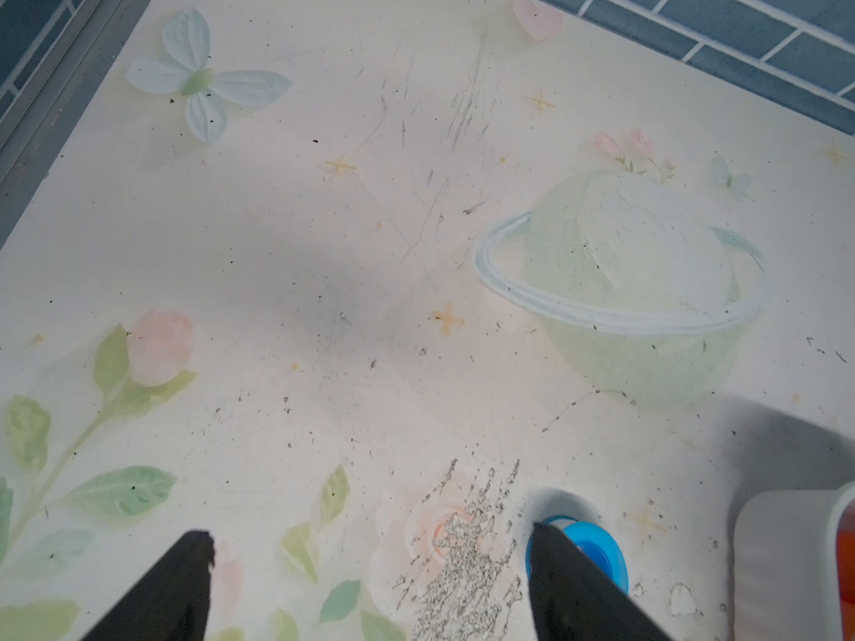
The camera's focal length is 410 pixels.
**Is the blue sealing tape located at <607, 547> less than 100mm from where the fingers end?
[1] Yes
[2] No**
2

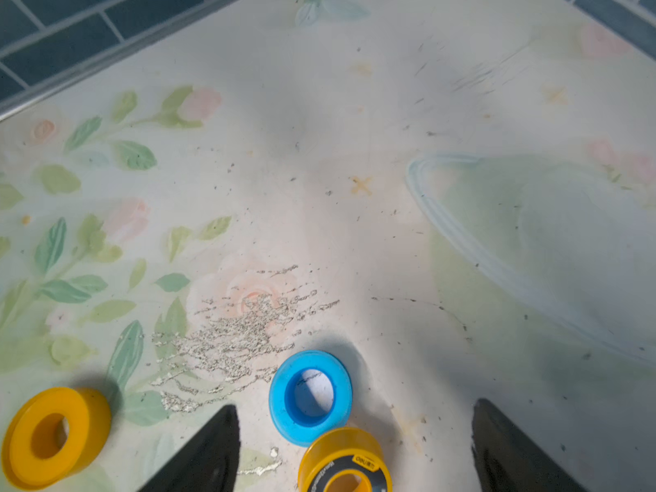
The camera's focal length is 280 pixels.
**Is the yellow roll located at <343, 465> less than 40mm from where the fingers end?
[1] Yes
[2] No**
2

